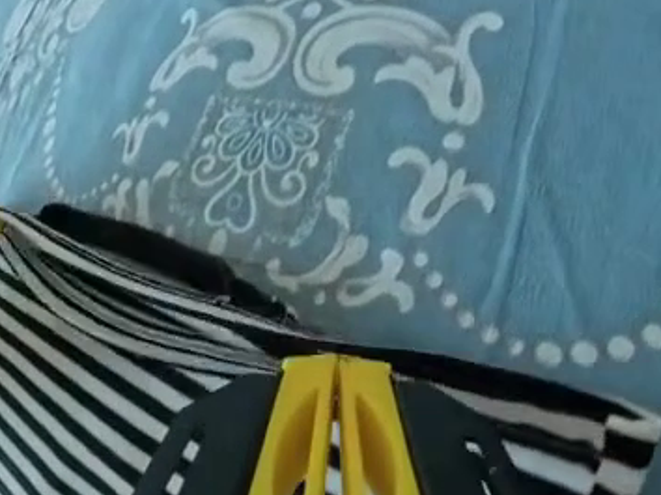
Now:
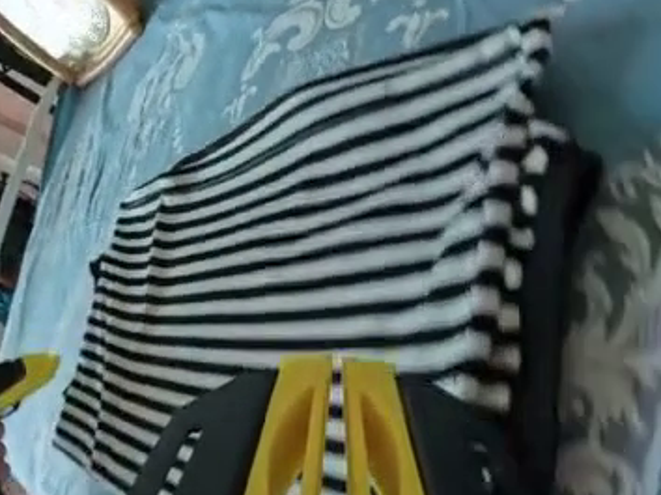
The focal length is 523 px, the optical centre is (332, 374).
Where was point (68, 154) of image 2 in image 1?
out of view
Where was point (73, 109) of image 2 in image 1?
out of view
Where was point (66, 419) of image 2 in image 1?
out of view
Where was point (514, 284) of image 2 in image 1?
out of view
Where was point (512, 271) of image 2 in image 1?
out of view
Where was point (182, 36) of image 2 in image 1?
out of view
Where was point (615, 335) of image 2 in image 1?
out of view
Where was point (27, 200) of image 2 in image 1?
out of view
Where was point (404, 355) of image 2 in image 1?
out of view
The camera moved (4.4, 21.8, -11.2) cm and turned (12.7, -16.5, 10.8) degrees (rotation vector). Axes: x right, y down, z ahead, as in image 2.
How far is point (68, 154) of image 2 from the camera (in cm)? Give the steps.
Same point in image 1: out of view, so can't triangulate
Estimated depth: about 110.6 cm
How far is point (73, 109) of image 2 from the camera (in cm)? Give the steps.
Same point in image 1: out of view, so can't triangulate
Estimated depth: about 117.9 cm
